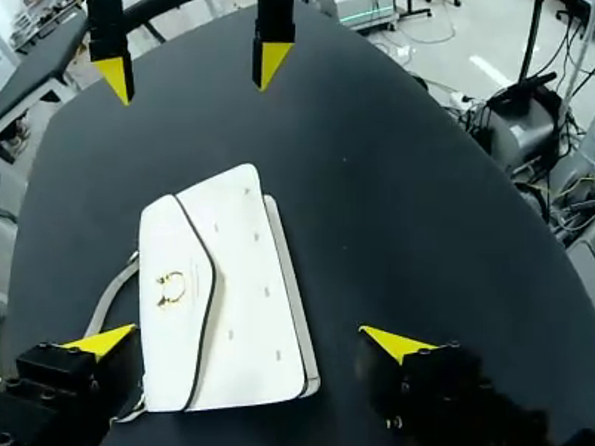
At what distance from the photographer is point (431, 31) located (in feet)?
5.742

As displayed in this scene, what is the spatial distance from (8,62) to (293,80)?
17.654ft

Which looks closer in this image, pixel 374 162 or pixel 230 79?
pixel 374 162

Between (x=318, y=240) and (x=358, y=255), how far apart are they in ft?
0.134

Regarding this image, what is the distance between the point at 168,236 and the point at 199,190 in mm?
54

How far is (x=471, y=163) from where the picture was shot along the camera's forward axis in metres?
0.305

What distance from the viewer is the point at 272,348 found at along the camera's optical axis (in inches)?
7.98

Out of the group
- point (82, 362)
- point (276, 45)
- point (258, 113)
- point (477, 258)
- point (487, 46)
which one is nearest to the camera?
point (82, 362)

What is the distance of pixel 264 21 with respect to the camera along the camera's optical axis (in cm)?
17.3

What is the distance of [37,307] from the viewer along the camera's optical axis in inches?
12.46

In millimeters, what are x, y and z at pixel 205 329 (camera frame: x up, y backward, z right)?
(-80, -218, -67)

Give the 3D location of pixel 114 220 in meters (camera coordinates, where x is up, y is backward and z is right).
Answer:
(0.004, -0.364, -0.239)

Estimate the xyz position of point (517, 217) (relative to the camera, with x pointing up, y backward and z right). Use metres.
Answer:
(0.006, -0.265, 0.228)

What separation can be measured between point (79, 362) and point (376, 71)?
463 millimetres

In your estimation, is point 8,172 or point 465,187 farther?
point 8,172

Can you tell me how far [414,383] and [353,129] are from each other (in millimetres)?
329

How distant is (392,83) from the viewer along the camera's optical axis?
15.30 inches

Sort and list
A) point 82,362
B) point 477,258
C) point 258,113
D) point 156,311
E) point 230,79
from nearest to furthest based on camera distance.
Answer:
point 82,362
point 156,311
point 477,258
point 258,113
point 230,79

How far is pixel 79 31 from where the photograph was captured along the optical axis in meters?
1.235

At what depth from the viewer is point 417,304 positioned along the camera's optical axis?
0.818 ft

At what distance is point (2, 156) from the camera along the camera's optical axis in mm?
1115

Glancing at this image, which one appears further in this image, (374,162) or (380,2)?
(380,2)

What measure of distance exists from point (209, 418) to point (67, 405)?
219 millimetres
